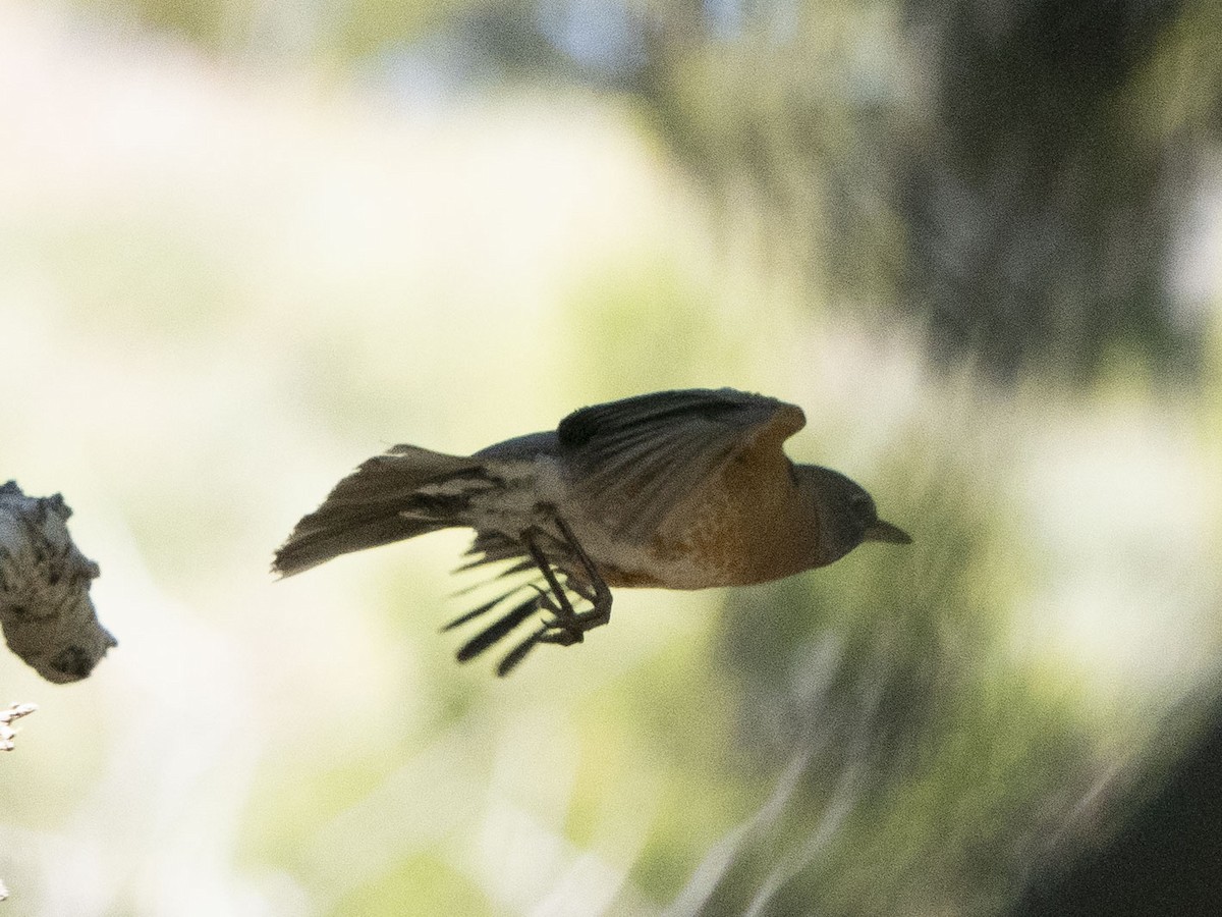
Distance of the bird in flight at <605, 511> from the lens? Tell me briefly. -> That's 74.7 centimetres.
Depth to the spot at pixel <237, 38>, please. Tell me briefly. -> Estimated at 109.1 centimetres.
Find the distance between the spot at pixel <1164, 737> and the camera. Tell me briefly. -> About 103.8 centimetres from the camera.
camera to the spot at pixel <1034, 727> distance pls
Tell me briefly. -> The spot at pixel <1034, 727> sits about 108.3 centimetres away.
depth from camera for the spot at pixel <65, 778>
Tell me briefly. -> Its depth is about 105.6 centimetres.
